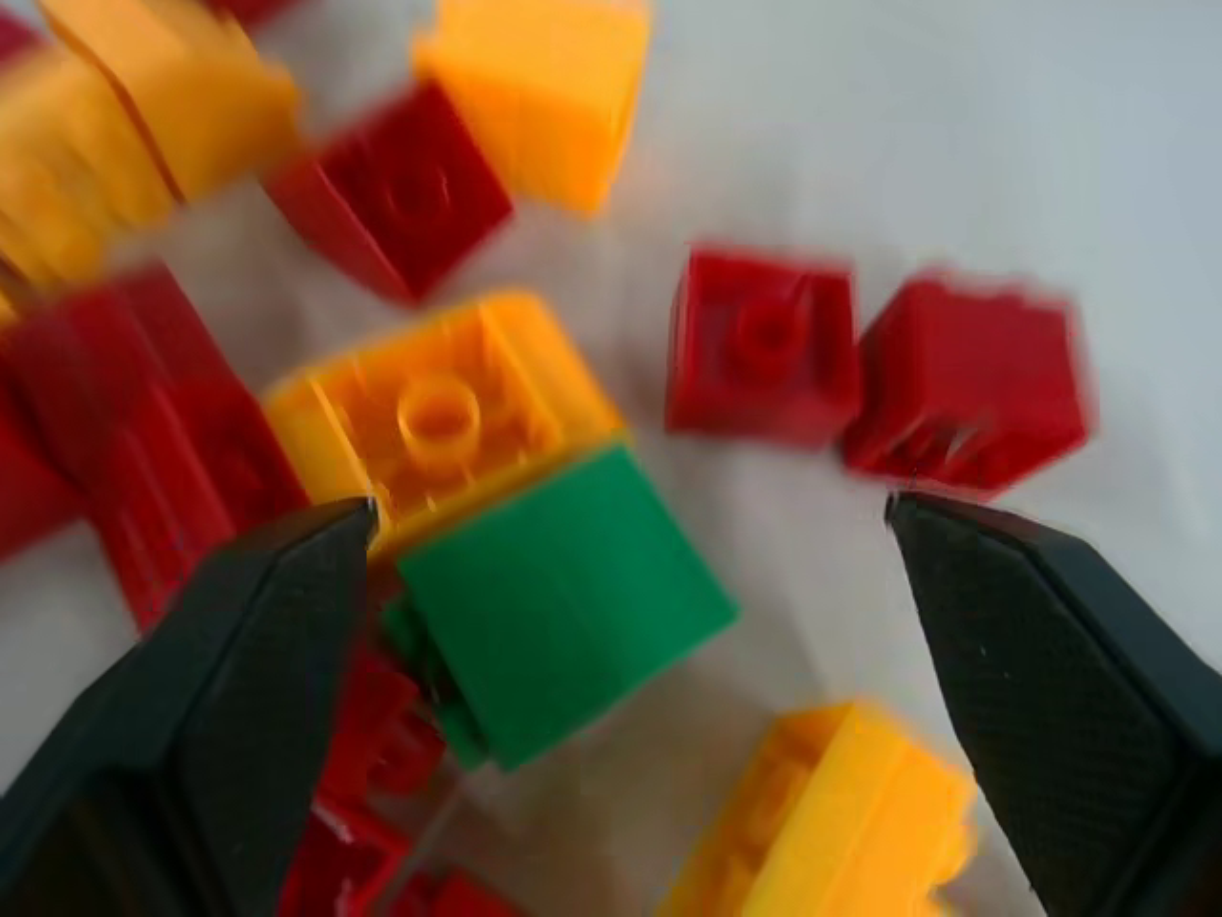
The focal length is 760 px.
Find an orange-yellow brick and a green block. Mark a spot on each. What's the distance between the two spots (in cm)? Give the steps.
Orange-yellow brick: pixel (430, 421), depth: about 12.1 cm
Green block: pixel (554, 602), depth: about 10.5 cm
Gap across the image: about 3.3 cm
Depth gap = 12.1 - 10.5 = 1.6 cm
Straight-line distance = sqrt(gap across the image^2 + depth gap^2) = sqrt(3.3^2 + 1.6^2) = 3.7 cm
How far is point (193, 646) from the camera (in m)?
0.06
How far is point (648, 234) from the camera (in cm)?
16.1
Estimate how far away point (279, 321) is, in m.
0.14
